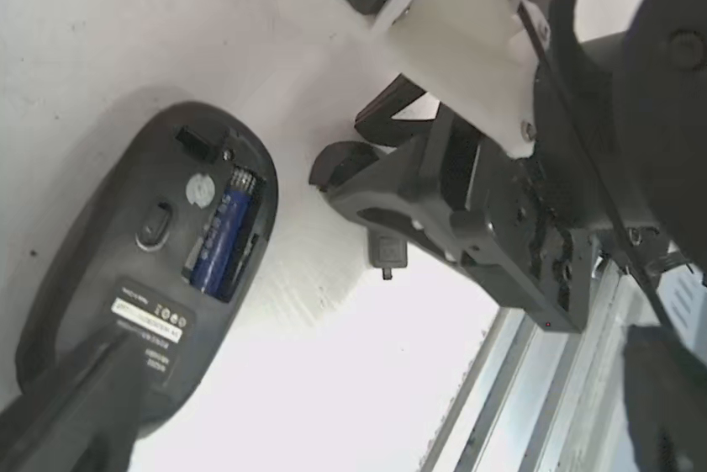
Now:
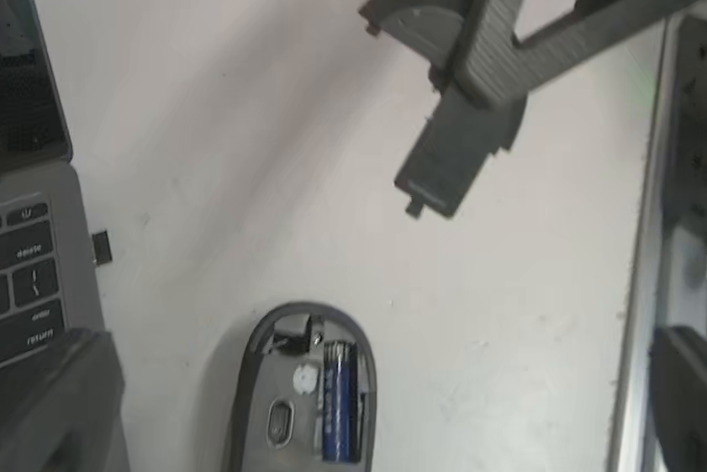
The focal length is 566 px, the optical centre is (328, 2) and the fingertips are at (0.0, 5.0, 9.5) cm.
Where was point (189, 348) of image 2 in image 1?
[66, 102]
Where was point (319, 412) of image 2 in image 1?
[202, 233]
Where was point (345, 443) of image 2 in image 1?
[216, 278]
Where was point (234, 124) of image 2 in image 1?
out of view
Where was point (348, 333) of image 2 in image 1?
[262, 167]
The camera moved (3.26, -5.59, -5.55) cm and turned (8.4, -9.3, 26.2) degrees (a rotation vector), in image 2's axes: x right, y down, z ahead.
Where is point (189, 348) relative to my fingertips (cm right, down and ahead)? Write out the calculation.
In image 1: (66, 102)
Lens distortion: small, but non-square pixels can throw off triangulation
Depth ≈ 25.4 cm
Right of the camera ≈ -6.3 cm
Down from the camera ≈ 14.6 cm
Offset = (right, down, depth) - fingertips = (-6.3, 14.6, 25.4) - (0.0, 5.0, 9.5) = (-6.3, 9.6, 15.9) cm
Would the fingertips close on that exact spot? no
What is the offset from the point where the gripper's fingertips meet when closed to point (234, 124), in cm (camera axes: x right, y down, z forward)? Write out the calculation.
In image 1: out of view, so can't triangulate
Depth ≈ 33.1 cm
Right of the camera ≈ -5.5 cm
Down from the camera ≈ 6.7 cm
Offset = (right, down, depth) - fingertips = (-5.5, 6.7, 33.1) - (0.0, 5.0, 9.5) = (-5.5, 1.7, 23.6) cm
Would the fingertips close on that exact spot? no
